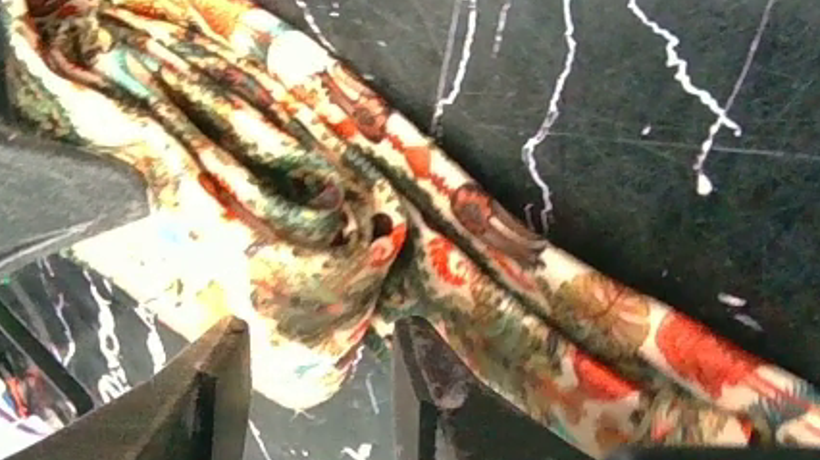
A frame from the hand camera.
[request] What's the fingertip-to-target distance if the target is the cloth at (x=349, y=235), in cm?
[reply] The gap is 1.9 centimeters.
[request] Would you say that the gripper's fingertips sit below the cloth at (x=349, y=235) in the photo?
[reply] Yes.
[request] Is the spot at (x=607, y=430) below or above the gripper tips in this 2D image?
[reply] In the 2D image, the spot at (x=607, y=430) is below the gripper tips.
